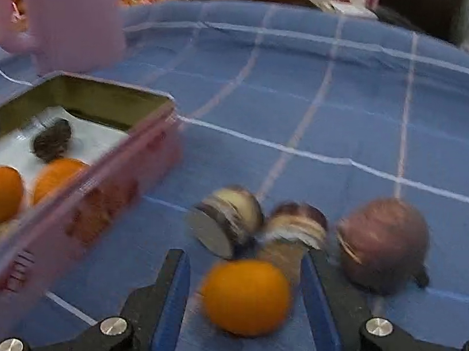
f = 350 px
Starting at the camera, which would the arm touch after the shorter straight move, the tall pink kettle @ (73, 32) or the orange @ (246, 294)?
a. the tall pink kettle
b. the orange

b

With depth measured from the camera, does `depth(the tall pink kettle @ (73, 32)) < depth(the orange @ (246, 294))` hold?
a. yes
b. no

b

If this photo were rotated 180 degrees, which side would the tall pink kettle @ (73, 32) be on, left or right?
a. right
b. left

a

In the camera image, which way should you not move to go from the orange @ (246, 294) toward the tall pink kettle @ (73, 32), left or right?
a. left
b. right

b

